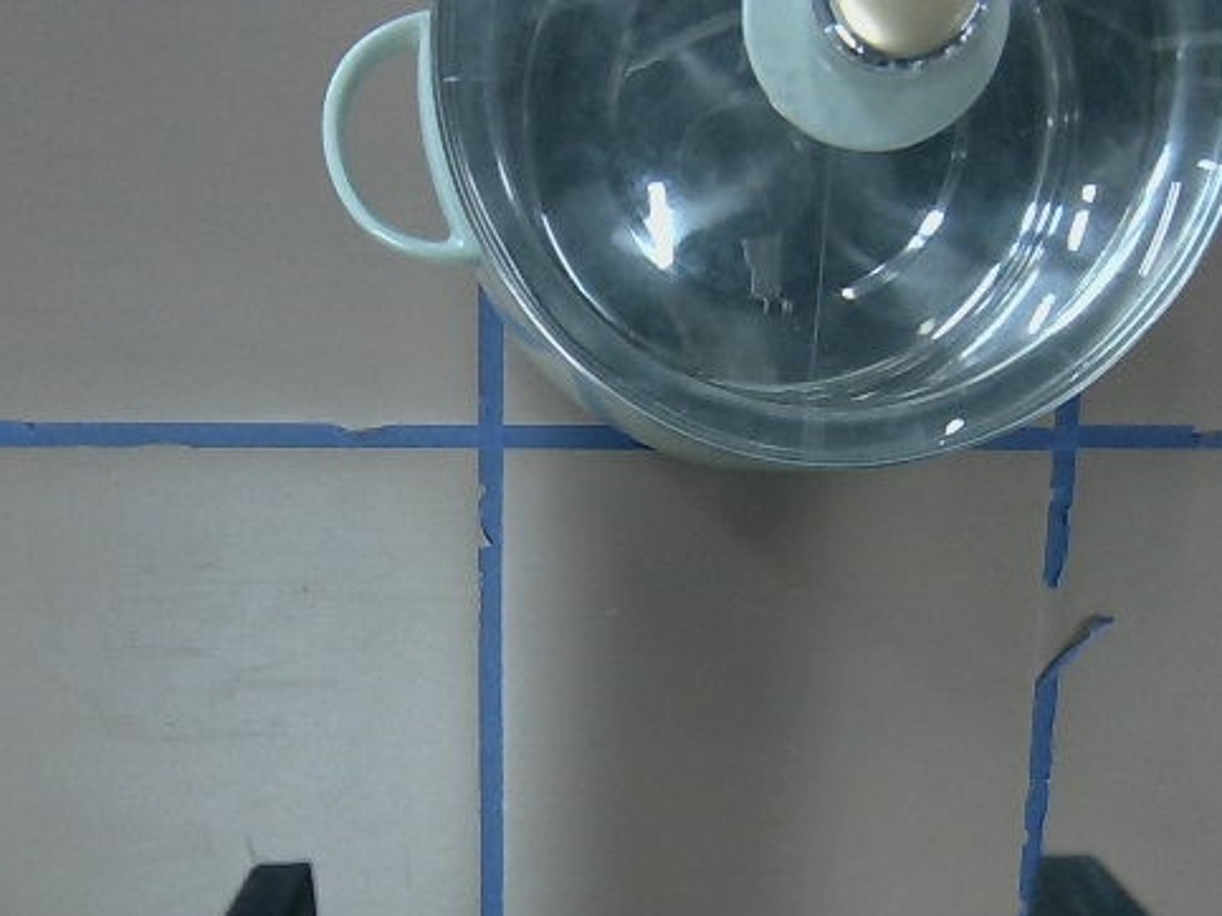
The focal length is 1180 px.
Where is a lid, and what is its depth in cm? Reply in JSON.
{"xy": [803, 302], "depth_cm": 43.9}
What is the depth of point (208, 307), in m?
0.479
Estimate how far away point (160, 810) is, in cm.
51.3
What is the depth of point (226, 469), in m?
0.490
